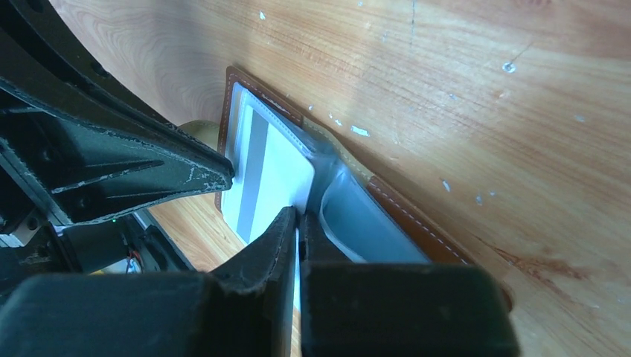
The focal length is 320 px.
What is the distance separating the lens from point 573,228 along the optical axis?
0.087 m

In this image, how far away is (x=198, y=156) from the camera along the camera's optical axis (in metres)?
0.160

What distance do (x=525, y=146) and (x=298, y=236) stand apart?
3.05 inches

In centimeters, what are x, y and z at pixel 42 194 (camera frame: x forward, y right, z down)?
(14.4, -12.3, 0.8)

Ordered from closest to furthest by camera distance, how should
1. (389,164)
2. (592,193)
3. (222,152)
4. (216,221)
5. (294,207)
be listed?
(592,193) < (389,164) < (294,207) < (222,152) < (216,221)

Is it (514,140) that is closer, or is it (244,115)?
(514,140)

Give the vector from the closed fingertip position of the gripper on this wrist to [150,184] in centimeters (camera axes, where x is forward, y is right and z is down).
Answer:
(1.5, -7.8, -1.4)

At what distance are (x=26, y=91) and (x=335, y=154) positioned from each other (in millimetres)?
120

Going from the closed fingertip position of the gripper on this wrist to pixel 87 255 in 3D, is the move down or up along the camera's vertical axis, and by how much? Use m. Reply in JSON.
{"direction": "down", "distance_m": 0.071}

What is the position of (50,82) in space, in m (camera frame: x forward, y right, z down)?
(0.127, -0.105, -0.038)

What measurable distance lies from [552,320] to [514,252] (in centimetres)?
2.3

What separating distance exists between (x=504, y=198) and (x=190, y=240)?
0.848 feet

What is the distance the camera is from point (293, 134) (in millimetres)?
137

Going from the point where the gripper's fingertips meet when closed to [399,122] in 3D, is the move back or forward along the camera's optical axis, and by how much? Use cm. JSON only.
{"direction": "back", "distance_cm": 3.7}

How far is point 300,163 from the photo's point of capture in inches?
5.36

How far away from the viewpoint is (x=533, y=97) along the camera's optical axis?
0.084 m

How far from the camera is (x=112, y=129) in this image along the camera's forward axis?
0.451ft

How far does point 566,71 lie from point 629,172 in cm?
2.8

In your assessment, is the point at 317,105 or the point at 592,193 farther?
the point at 317,105

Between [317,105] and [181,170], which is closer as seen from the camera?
[317,105]

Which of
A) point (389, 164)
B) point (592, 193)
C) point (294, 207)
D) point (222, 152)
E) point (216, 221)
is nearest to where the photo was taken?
point (592, 193)

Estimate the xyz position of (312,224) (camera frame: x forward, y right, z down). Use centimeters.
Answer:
(12.1, 0.0, 1.8)

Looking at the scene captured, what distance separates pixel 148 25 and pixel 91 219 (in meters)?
0.140

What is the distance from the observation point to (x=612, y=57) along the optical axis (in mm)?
72

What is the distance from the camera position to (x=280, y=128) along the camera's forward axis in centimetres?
14.1

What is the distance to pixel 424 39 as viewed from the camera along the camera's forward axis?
0.322 feet

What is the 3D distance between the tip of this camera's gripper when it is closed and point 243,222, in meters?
0.056
